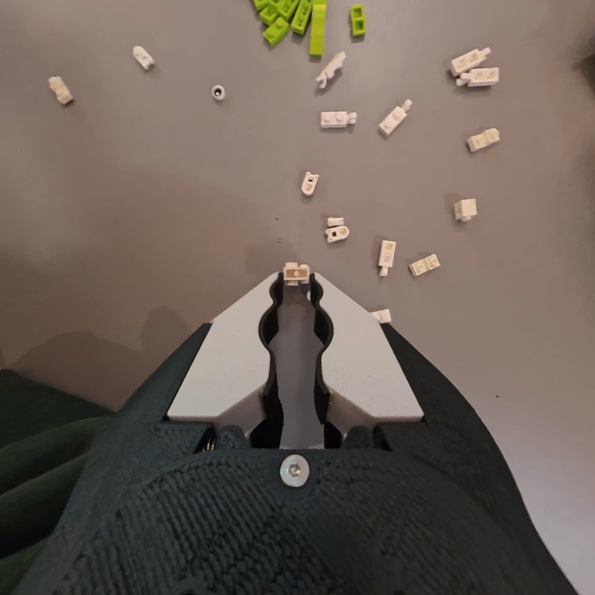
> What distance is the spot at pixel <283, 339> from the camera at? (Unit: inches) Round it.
About 7 inches.
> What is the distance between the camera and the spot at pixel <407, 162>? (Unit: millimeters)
159 millimeters, roughly.
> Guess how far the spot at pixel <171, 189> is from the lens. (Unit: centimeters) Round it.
Estimated at 17 centimeters.
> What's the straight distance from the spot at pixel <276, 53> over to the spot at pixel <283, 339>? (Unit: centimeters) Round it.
I'd say 19 centimeters.
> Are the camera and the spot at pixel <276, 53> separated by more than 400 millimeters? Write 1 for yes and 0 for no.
0
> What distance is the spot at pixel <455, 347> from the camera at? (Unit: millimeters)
I'd estimate 160 millimeters.
